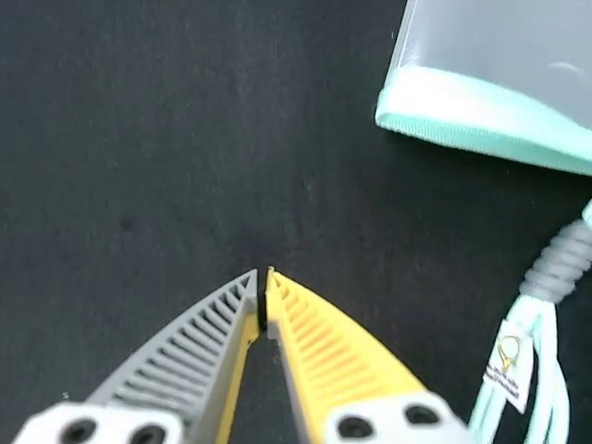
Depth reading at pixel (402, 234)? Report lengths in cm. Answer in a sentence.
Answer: I'd estimate 19.1 cm.
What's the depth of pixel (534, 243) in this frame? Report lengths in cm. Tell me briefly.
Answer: Approximately 18.2 cm.
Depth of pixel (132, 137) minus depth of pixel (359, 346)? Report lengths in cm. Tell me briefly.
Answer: Roughly 11.0 cm.
